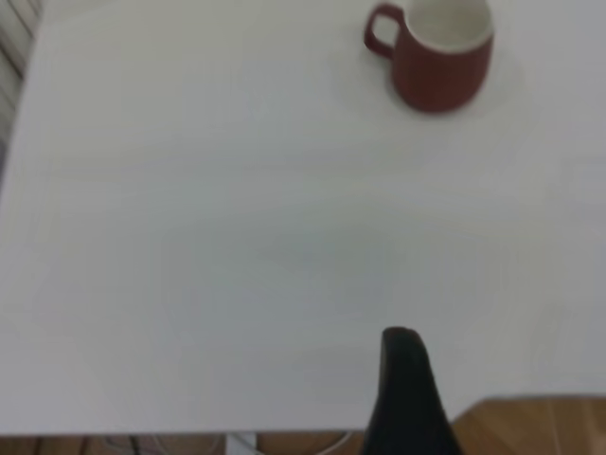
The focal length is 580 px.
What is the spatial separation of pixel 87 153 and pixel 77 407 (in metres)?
0.249

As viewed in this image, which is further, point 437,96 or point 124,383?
point 437,96

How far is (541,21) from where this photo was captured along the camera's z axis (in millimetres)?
626

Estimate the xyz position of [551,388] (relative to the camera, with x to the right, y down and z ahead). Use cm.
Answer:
(19.3, 12.3, 46.6)

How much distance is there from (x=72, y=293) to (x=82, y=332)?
0.039 meters

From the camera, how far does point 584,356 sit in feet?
1.561

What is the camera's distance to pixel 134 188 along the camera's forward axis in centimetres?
56.5

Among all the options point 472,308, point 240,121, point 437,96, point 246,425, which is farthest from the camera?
point 240,121

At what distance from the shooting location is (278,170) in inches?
22.27

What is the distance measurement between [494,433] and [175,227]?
0.848 m

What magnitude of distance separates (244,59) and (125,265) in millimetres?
256

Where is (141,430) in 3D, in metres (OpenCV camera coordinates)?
(-0.134, 0.157, 0.467)

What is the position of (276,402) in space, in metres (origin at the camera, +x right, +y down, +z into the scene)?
(-0.027, 0.137, 0.473)

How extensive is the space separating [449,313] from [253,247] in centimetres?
18.3

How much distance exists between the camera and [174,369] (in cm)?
48.8

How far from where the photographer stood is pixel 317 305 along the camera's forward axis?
1.659 ft

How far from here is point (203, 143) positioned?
58.3 cm

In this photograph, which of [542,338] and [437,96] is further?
[437,96]

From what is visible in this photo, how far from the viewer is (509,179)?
0.548 m

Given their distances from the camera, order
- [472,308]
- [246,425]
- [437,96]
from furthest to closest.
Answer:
[437,96] > [472,308] > [246,425]

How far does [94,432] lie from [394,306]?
26.5 centimetres

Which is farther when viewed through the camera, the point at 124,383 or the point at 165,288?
the point at 165,288

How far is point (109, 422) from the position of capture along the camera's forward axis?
1.548 ft
